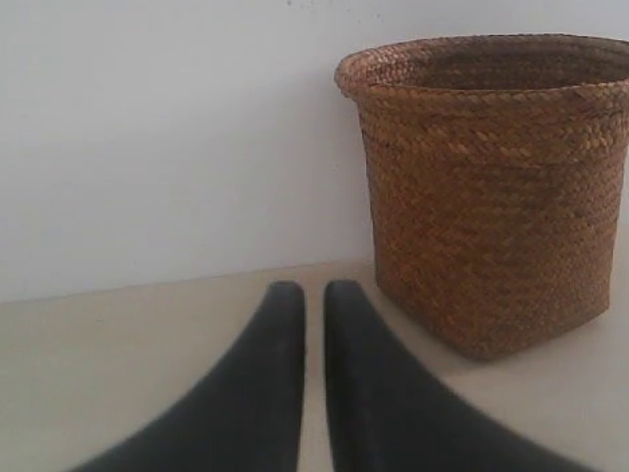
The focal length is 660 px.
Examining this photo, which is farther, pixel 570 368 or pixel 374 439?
pixel 570 368

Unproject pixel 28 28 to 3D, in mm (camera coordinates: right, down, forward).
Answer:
(-253, -184, 576)

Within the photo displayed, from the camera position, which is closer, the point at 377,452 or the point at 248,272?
the point at 377,452

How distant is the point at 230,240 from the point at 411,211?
0.240 m

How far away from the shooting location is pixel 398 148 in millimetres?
505

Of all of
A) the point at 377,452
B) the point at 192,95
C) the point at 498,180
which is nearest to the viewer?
the point at 377,452

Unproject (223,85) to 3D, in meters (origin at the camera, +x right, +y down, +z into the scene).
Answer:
(-0.088, -0.145, 0.626)

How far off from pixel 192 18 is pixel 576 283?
0.405m

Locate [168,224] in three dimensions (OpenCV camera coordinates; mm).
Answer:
(-150, -12, 678)

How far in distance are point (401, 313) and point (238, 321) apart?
0.154 meters

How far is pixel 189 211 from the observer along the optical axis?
0.676 meters

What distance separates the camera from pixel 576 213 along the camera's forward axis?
49.5 centimetres

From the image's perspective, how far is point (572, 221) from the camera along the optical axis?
0.497m

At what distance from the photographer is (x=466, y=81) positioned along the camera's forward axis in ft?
2.185

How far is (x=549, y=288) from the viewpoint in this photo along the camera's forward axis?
1.717 feet

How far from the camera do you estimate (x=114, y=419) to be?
1.688 ft

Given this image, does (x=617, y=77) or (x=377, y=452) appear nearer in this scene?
(x=377, y=452)

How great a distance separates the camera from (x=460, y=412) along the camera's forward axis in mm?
72

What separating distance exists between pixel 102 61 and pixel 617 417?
0.516 meters

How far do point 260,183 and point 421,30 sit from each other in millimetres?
223

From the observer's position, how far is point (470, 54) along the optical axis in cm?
65.3

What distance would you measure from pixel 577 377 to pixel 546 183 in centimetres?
16.7

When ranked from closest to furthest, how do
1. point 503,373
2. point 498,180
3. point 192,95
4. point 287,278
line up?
point 498,180 < point 503,373 < point 192,95 < point 287,278
